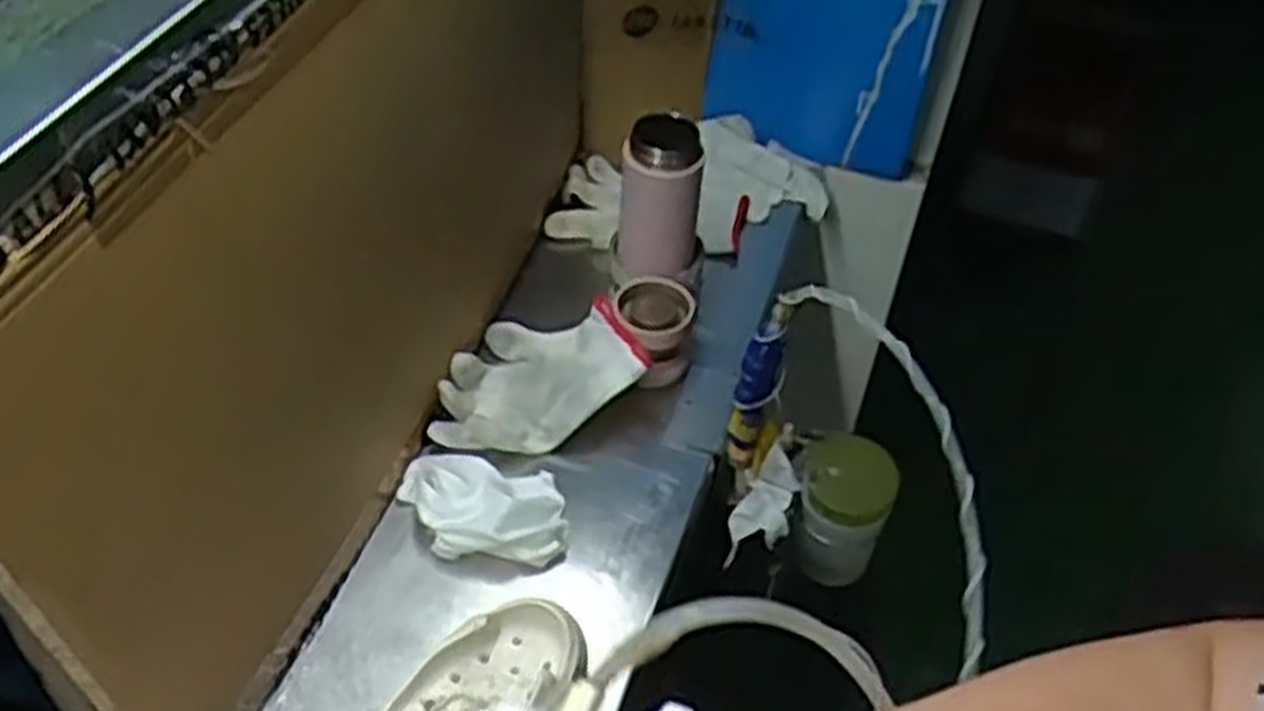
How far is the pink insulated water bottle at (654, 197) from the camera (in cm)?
87.8
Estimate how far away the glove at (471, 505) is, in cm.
79.5
